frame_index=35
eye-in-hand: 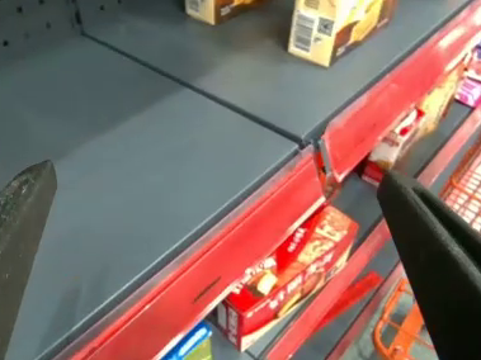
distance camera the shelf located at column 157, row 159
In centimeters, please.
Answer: 28.3 centimetres
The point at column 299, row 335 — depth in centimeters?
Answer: 63.8 centimetres
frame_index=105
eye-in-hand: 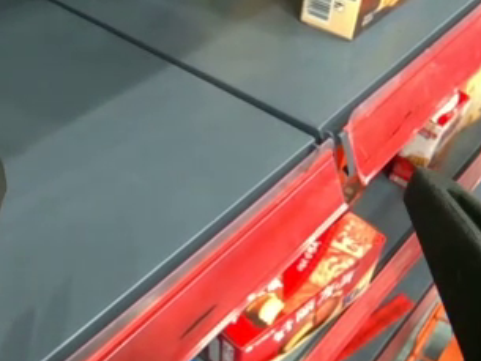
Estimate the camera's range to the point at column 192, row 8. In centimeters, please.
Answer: 39.4 centimetres
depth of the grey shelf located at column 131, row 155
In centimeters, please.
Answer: 27.9 centimetres
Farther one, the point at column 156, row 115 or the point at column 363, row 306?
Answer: the point at column 363, row 306
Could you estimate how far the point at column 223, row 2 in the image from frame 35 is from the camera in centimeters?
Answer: 42.3 centimetres
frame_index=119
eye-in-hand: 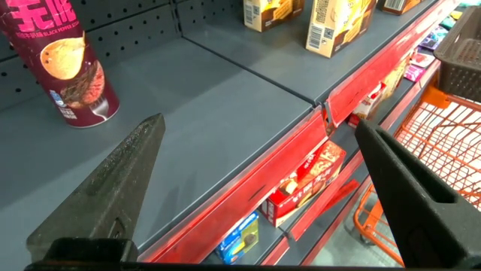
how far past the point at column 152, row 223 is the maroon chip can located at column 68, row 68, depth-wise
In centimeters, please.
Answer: 3.6 centimetres
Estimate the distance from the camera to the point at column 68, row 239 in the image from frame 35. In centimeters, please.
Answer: 23.2 centimetres
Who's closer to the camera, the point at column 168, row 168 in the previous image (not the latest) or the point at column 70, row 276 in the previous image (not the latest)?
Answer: the point at column 70, row 276 in the previous image (not the latest)
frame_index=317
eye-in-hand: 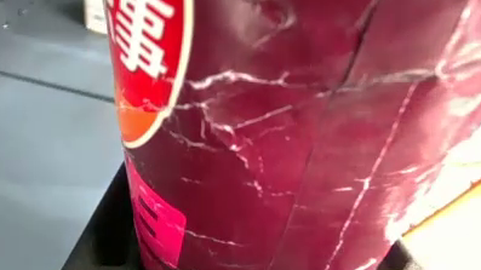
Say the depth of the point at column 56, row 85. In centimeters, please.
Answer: 31.5 centimetres
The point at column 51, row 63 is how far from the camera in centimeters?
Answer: 33.2 centimetres
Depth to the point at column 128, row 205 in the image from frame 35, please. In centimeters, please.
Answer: 25.4 centimetres
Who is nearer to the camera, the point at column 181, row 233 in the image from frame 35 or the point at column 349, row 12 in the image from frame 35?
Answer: the point at column 181, row 233 in the image from frame 35
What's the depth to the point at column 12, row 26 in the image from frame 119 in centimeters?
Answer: 20.5 centimetres
